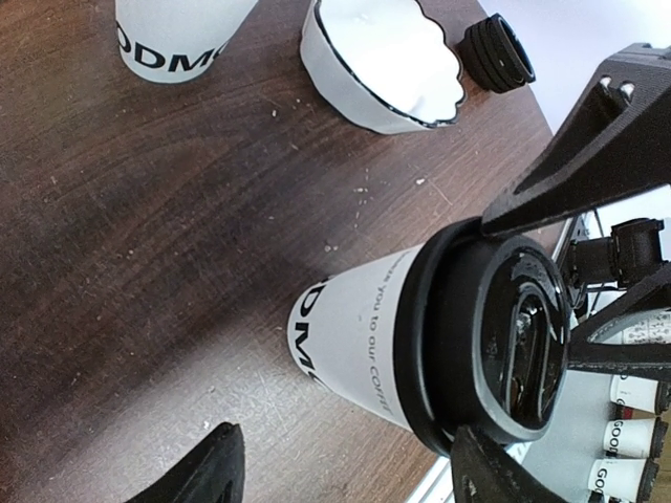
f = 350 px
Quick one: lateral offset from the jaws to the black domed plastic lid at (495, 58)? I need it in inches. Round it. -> About 6 in to the right.
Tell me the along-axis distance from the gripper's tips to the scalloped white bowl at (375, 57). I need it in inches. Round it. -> 9 in.
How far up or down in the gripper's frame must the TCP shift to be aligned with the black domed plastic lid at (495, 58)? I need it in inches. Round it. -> Shift 6 in up.
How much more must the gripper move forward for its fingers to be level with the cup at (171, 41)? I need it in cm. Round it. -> About 9 cm along the axis.
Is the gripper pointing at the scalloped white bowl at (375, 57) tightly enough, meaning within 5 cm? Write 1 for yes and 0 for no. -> 0
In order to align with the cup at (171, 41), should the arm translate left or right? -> Hmm, left.
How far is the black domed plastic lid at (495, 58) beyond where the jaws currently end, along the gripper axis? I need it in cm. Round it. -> 31 cm.
